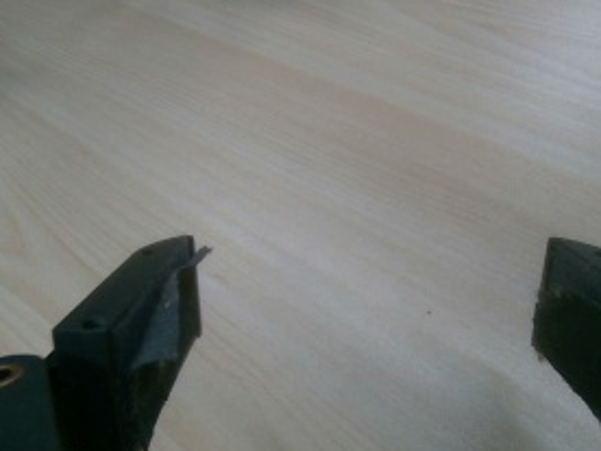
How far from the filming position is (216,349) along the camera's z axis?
0.470ft

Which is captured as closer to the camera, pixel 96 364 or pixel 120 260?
pixel 96 364

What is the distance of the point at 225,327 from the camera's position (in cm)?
14.7

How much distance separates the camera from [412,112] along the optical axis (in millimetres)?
184

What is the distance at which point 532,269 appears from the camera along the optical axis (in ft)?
0.46

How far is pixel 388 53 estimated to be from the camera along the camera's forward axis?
8.11 inches

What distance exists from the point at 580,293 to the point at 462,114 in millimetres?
118

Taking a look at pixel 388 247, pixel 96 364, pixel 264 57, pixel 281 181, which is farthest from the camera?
pixel 264 57

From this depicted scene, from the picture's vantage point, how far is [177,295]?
8.4cm

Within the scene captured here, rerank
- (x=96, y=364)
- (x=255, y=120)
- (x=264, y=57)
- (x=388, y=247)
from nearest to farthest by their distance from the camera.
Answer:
(x=96, y=364)
(x=388, y=247)
(x=255, y=120)
(x=264, y=57)

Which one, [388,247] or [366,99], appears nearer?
[388,247]

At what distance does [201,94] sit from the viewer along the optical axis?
211mm

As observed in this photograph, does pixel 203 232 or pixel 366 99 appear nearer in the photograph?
pixel 203 232

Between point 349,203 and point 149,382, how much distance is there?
10.5 cm

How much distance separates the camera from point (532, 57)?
0.19 meters

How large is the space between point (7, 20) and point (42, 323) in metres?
0.20

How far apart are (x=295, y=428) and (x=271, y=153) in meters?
0.10

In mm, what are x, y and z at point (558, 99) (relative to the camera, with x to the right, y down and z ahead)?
(98, -48, 175)

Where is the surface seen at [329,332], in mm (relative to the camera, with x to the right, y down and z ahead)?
(9, 32, 140)

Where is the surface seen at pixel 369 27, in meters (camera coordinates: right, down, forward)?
(0.032, -0.092, 0.218)

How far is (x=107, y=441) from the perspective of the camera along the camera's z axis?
69 millimetres

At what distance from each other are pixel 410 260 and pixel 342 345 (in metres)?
0.04

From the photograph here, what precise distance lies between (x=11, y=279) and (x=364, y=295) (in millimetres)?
124
